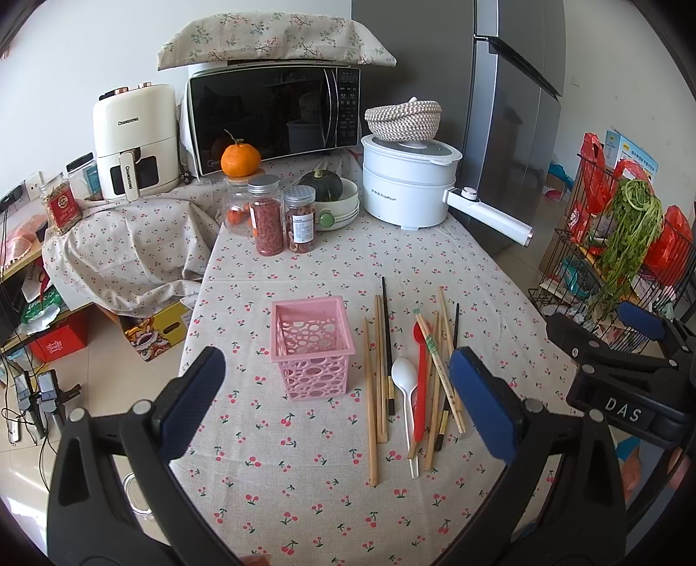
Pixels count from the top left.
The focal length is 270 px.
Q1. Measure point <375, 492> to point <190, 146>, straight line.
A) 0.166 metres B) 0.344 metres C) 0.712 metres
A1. C

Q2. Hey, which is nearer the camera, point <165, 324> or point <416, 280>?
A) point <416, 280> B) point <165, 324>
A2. A

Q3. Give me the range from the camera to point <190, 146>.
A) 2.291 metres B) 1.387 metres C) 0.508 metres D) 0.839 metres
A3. C

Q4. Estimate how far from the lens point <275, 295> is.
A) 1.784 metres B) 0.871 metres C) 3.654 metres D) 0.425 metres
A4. D

